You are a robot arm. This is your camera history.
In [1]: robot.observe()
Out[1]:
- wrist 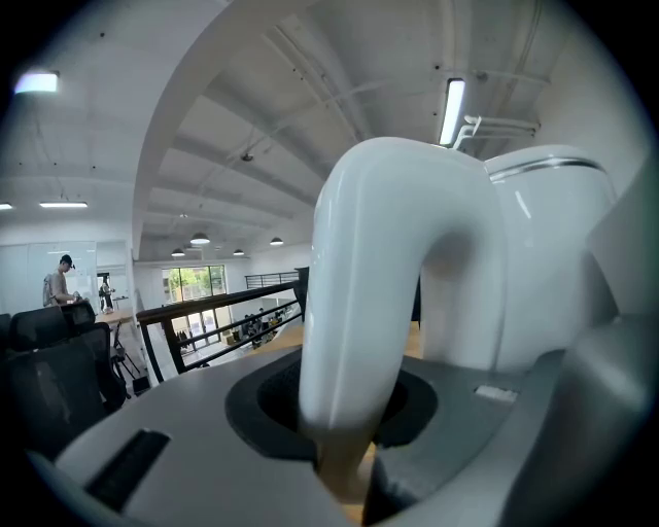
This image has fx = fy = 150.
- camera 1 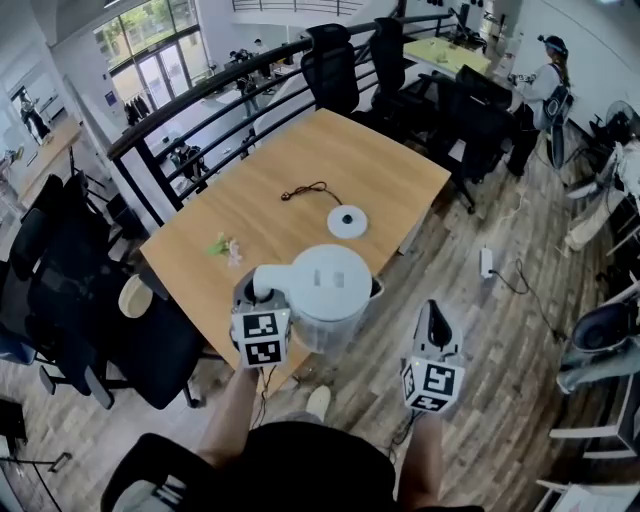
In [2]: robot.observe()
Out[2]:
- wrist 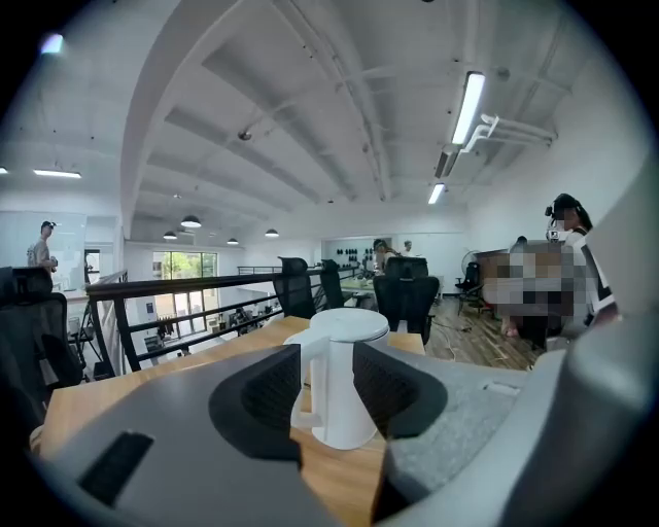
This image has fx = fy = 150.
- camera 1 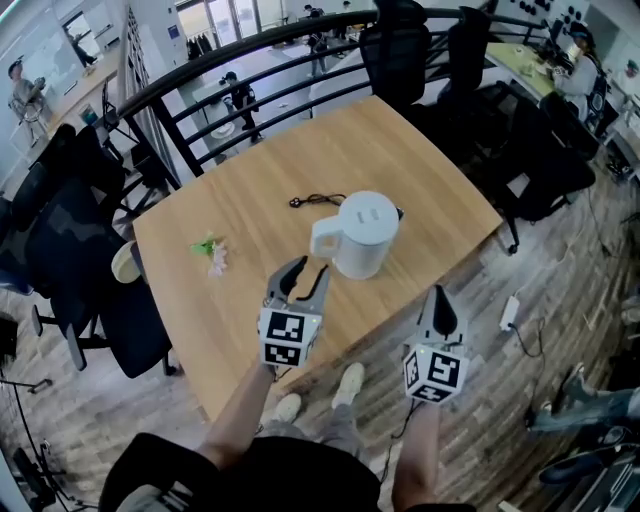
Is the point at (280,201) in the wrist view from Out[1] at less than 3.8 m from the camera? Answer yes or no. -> no
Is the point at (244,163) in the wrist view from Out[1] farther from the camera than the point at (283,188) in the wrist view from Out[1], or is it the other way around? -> point at (283,188) in the wrist view from Out[1]
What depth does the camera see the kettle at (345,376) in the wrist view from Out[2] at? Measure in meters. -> 0.19
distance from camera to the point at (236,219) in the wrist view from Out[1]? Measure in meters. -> 5.60
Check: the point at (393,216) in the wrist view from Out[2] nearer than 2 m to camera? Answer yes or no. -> no
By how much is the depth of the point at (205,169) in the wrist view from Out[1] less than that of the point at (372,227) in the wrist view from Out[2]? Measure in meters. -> 2.69
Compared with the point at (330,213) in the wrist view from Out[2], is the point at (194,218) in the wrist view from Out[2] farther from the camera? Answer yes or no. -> no
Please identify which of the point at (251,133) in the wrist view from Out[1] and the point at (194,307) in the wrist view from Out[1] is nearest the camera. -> point at (194,307) in the wrist view from Out[1]
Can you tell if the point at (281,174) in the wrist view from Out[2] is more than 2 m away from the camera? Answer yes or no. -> yes
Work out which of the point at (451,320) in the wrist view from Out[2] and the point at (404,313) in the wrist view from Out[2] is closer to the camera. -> point at (404,313) in the wrist view from Out[2]
